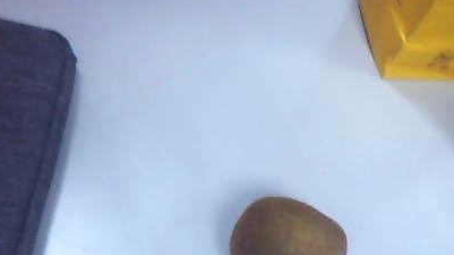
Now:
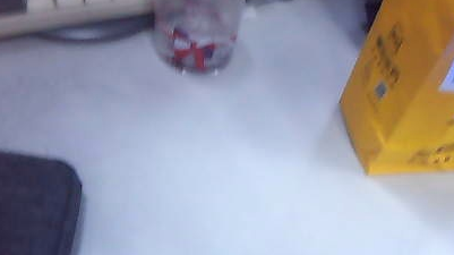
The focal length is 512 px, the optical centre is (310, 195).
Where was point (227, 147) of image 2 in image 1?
[234, 34]
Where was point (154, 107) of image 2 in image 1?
out of view
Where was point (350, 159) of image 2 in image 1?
[365, 58]
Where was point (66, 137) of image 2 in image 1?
[58, 8]
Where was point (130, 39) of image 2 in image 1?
out of view
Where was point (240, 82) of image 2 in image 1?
out of view
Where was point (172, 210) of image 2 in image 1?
[173, 96]
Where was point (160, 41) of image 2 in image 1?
out of view
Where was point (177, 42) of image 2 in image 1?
out of view
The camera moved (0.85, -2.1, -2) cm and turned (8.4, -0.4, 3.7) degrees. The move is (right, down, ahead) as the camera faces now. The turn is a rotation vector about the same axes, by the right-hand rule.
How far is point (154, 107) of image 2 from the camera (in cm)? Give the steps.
In image 1: out of view, so can't triangulate
Depth ≈ 44.6 cm
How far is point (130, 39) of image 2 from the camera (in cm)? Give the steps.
In image 1: out of view, so can't triangulate
Depth ≈ 48.3 cm
